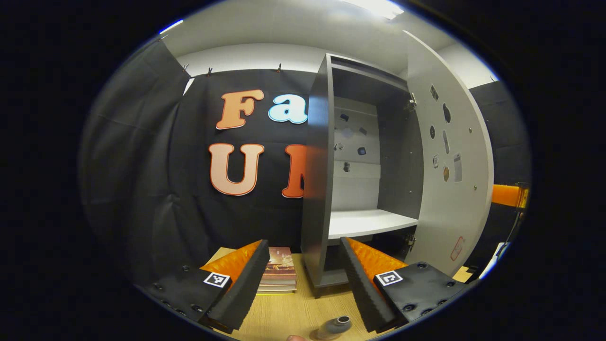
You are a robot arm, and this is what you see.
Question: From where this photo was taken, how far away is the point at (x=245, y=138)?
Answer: Its depth is about 30.6 inches.

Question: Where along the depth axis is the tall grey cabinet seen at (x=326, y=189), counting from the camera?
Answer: Its depth is about 13.5 inches.

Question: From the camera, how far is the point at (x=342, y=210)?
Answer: Somewhere near 24.9 inches.

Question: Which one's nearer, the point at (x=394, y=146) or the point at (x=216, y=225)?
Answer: That would be the point at (x=394, y=146).

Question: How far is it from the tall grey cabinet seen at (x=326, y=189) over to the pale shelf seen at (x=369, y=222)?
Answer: Approximately 9.0 inches.

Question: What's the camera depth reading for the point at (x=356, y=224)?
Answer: The camera is 16.3 inches from the point at (x=356, y=224).

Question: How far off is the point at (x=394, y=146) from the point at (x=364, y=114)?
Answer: The distance is about 10.1 inches.

